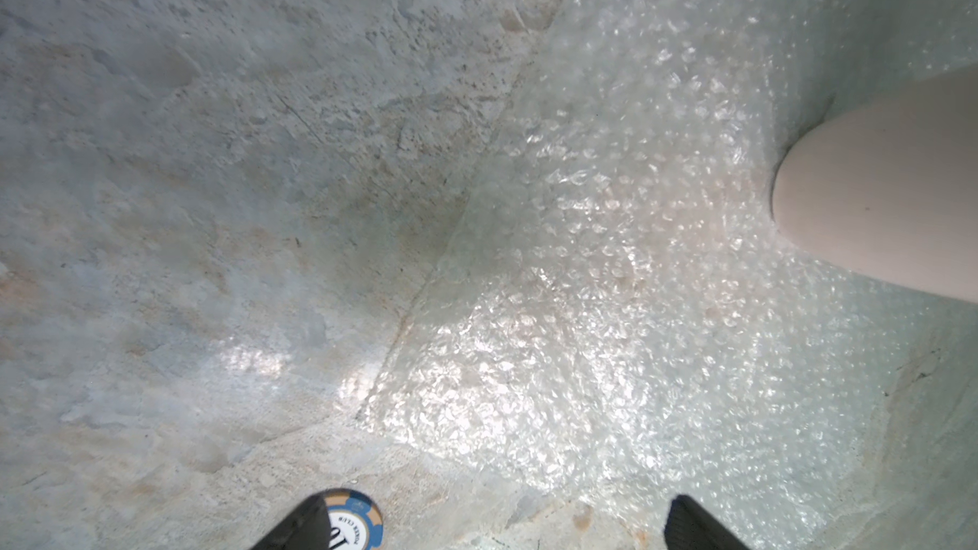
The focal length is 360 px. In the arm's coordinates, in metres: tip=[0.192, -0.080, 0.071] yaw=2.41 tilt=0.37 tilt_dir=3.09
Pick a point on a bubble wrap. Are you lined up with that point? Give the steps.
Bubble wrap: at (631, 355)
Where the gripper would land: (454, 392)
Error right in the image ≈ 0.087 m
Error up in the image ≈ 0.005 m
Image right, in the arm's axes = (cos(yaw), sin(yaw)) = (cos(2.41), sin(2.41)) = (-0.744, 0.668)
Image up, in the arm's axes = (-sin(yaw), cos(yaw)) = (-0.668, -0.744)
Move = error right · image right + error up · image up = 0.087 · (-0.744, 0.668) + 0.005 · (-0.668, -0.744) = (-0.068, 0.054) m
New position = tip + move = (0.192, -0.080) + (-0.068, 0.054) = (0.124, -0.026) m
Length of the move = √((-0.068)² + 0.054²) = 0.087 m
Lined up (within 0.02 m)? 0.087 ≥ 0.02, so no
